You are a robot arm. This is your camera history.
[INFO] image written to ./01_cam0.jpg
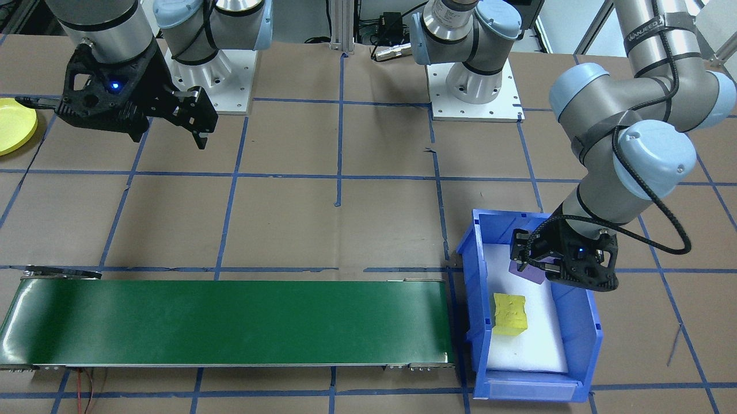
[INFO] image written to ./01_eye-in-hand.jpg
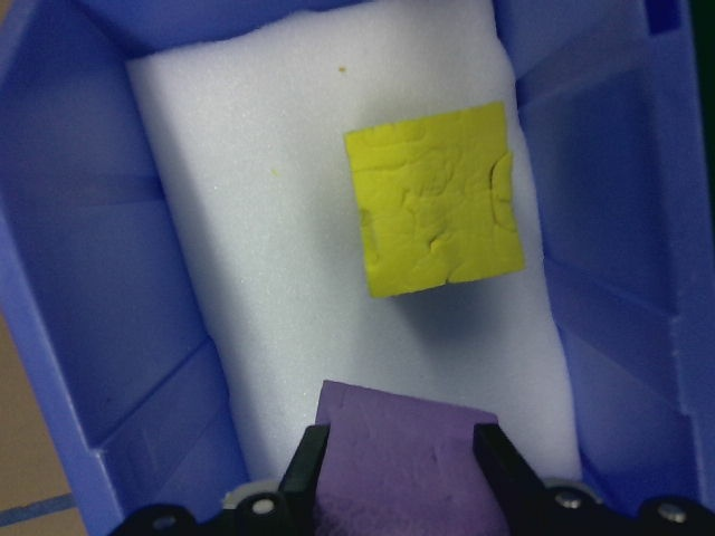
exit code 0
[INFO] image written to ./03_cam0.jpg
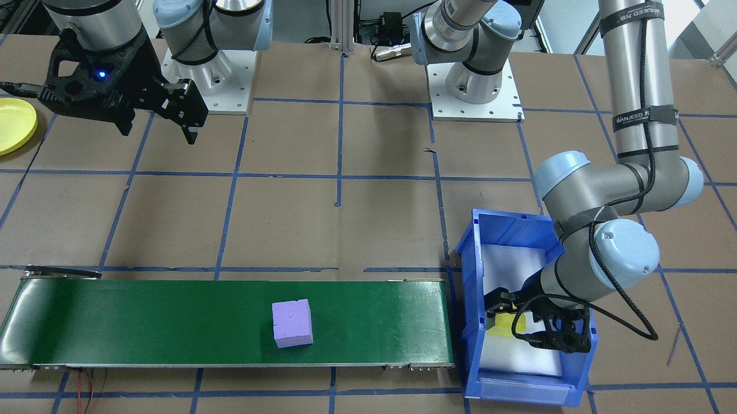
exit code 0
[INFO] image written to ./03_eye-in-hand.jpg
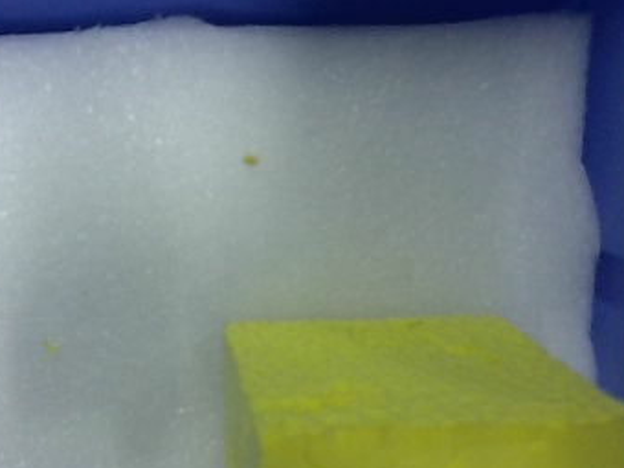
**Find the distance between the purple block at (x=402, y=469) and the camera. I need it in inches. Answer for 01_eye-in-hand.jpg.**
Approximately 5.6 inches

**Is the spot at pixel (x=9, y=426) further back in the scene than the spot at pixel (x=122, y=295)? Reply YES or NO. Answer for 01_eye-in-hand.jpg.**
YES

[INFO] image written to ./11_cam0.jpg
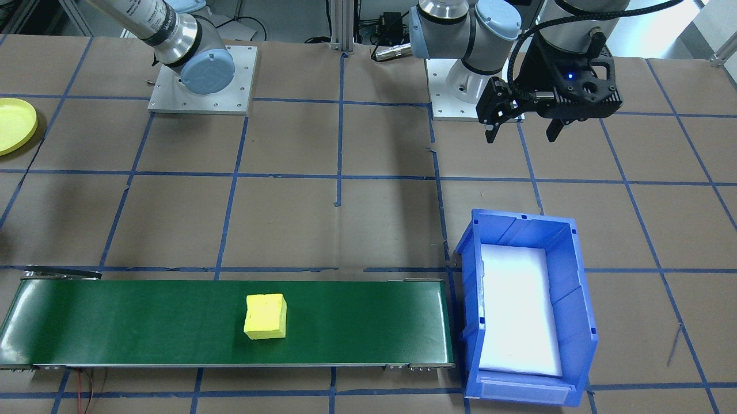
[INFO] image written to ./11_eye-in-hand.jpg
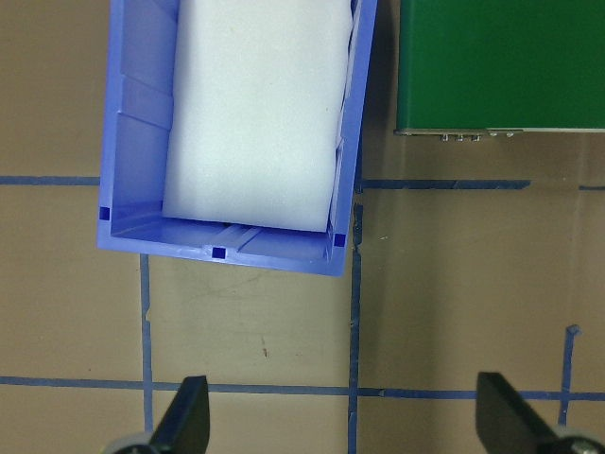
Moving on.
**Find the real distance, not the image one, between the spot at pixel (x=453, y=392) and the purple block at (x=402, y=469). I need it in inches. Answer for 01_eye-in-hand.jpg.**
Approximately 4.9 inches

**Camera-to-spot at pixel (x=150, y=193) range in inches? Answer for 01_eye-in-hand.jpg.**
Approximately 9.0 inches

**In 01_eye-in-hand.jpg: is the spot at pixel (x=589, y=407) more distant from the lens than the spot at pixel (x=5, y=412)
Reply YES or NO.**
NO

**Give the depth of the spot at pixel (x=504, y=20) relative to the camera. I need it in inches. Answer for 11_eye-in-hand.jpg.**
Approximately 15.0 inches

